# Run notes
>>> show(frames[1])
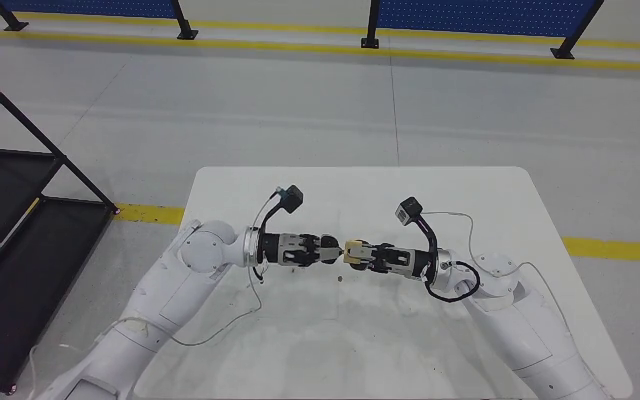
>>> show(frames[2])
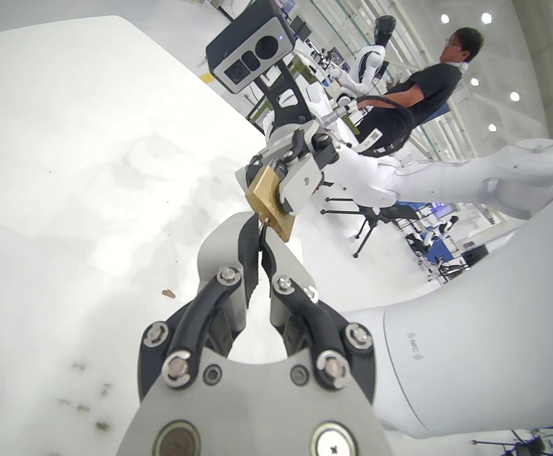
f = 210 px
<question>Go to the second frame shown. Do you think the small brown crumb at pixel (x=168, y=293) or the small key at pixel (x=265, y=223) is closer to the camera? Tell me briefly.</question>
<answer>Going with the small key.</answer>
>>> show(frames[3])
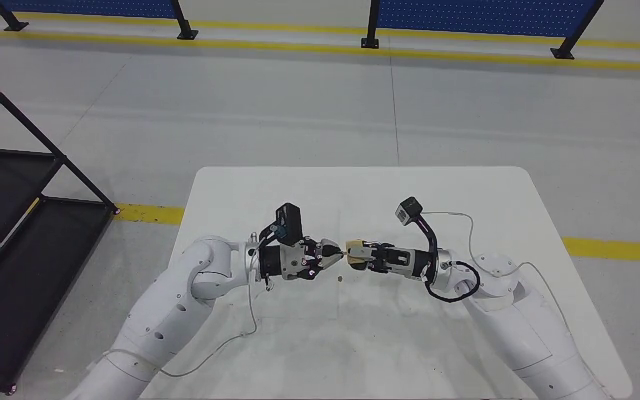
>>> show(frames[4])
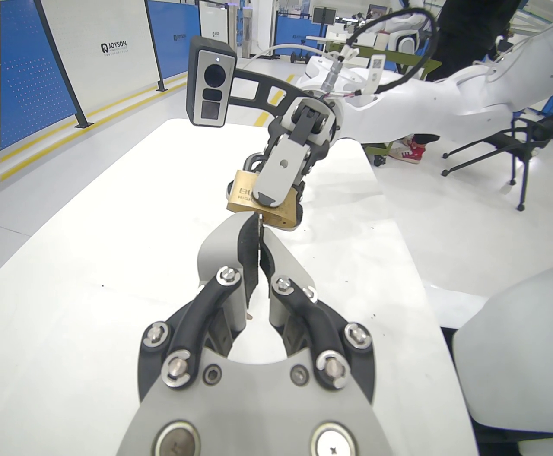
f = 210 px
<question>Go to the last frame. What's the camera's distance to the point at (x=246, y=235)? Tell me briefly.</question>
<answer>Depth: 11 cm.</answer>
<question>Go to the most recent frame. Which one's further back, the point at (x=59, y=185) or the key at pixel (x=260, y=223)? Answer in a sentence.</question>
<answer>The point at (x=59, y=185) is further away.</answer>
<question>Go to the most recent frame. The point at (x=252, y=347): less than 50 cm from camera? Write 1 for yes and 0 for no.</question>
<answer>1</answer>
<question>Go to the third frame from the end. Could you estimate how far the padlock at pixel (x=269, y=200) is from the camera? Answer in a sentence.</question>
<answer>The depth is 13 cm.</answer>
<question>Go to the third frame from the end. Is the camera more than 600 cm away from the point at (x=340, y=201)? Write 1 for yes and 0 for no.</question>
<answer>0</answer>
